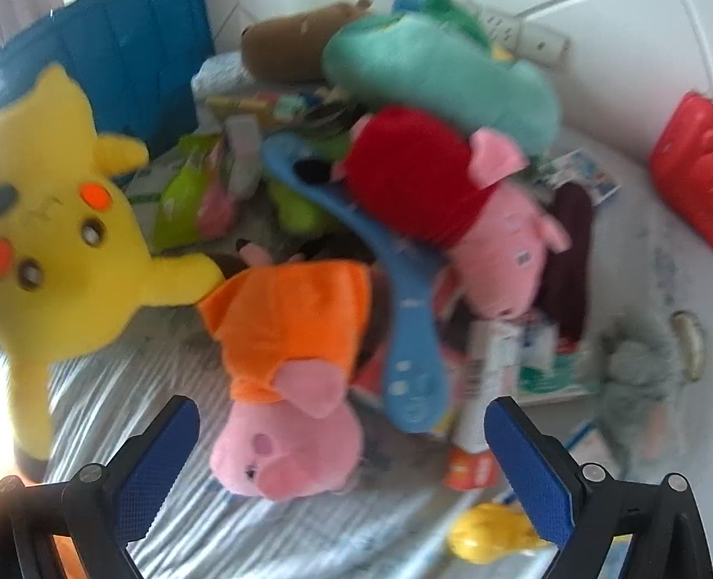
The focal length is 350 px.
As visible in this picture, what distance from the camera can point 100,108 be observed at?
0.914 ft

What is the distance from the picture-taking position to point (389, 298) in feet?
0.90

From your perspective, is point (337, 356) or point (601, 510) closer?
point (601, 510)

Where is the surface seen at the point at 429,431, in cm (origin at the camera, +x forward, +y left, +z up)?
(24.1, -5.5, -10.6)

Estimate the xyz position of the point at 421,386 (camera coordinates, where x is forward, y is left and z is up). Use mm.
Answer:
(240, -47, -69)

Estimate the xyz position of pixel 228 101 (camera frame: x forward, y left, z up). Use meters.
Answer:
(0.372, 0.159, 0.240)

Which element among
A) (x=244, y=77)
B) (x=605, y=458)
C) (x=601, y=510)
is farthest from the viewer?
(x=244, y=77)

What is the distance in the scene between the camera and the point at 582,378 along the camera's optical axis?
27.8 centimetres

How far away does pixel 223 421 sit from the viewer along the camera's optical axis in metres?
0.28

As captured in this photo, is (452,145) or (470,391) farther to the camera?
(470,391)

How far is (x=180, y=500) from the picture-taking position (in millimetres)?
235

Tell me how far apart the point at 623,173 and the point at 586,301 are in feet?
1.28

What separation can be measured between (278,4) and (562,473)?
2.928 feet

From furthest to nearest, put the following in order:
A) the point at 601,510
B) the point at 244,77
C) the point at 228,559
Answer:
the point at 244,77
the point at 228,559
the point at 601,510

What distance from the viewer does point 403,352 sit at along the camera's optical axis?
24.4 cm

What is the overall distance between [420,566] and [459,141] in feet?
1.10

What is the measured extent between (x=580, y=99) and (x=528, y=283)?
1.826ft

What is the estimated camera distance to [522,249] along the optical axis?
0.24 meters

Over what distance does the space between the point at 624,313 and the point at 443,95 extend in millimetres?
285

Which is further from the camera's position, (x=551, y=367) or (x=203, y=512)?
(x=551, y=367)

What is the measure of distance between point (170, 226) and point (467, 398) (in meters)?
0.35

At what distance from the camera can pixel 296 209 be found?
0.31m

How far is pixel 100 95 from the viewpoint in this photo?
0.881 ft
